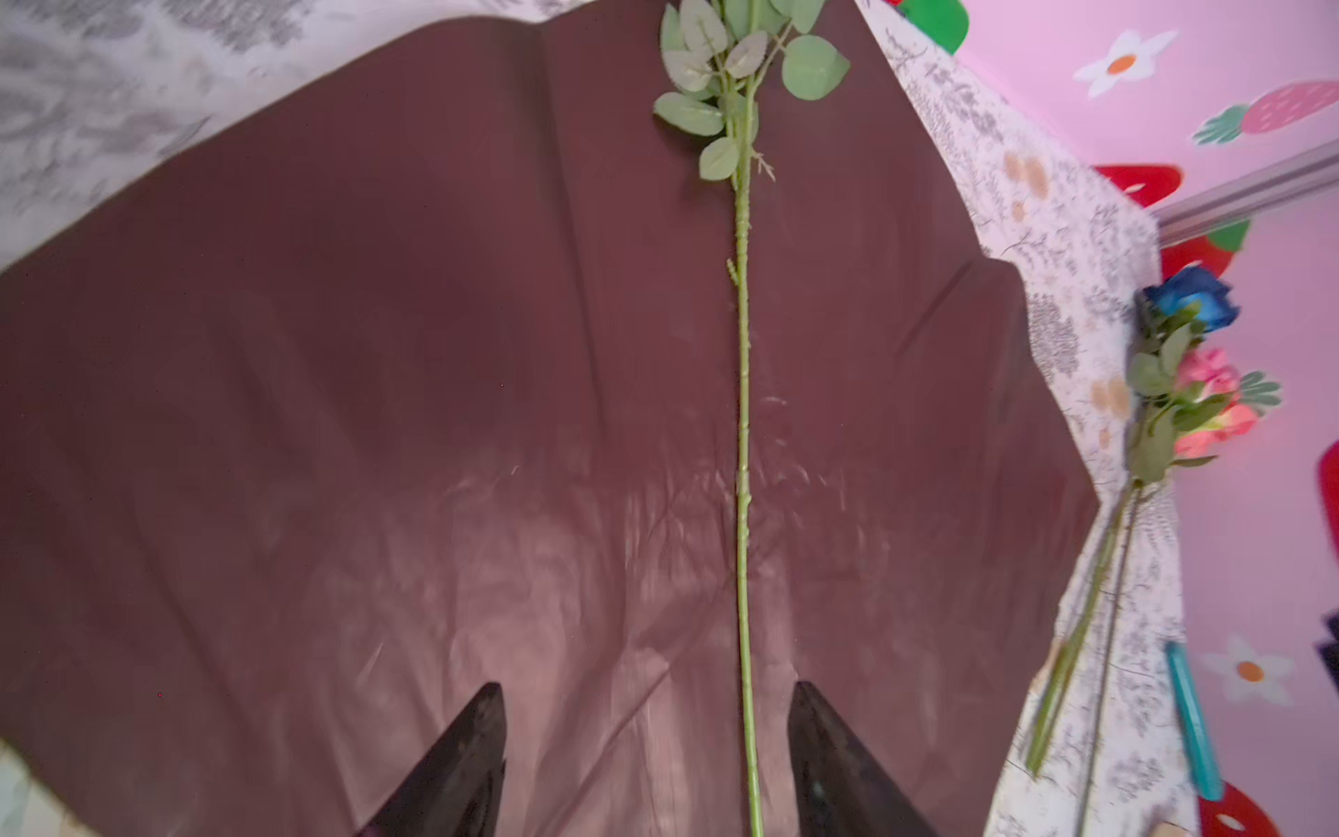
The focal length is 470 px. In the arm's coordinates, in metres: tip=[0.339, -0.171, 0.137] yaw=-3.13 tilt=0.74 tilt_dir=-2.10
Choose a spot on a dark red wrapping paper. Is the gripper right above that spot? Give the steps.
Dark red wrapping paper: at (369, 358)
Spot straight below the gripper: (523, 602)
Gap right in the picture ≈ -0.065 m
Gap up in the picture ≈ 0.094 m
Picture right, in the arm's axes = (cos(yaw), sin(yaw)) = (cos(-3.13), sin(-3.13)) = (-1.000, -0.012)
Picture up, in the arm's axes = (-sin(yaw), cos(yaw)) = (0.012, -1.000)
Move = gap right × picture right + gap up × picture up = -0.065 × (-1.000, -0.012) + 0.094 × (0.012, -1.000) = (0.066, -0.093) m
Goal = tip + move = (0.339, -0.171) + (0.066, -0.093) = (0.405, -0.264) m
Distance to move = √(0.066² + (-0.093)²) = 0.114 m
Lined up (within 0.02 m)? 0.114 ≥ 0.02, so no
